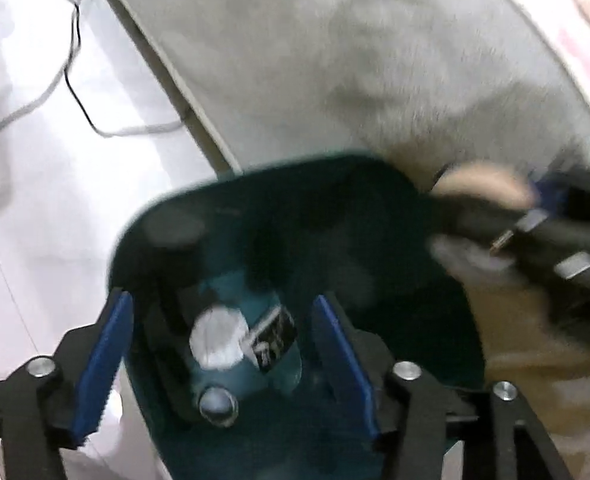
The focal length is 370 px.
Which is further off, the surface at (447, 76) or the surface at (404, 423)?

the surface at (447, 76)

Tell me which of the surface at (26, 120) and the surface at (100, 453) sits nearer to the lens.

the surface at (100, 453)

Does the surface at (218, 406) lie farther from the camera than the surface at (278, 72)? (yes/no)

yes

Let me know whether the surface at (104, 93) is farther from the camera than 0.3m. (yes/no)

yes

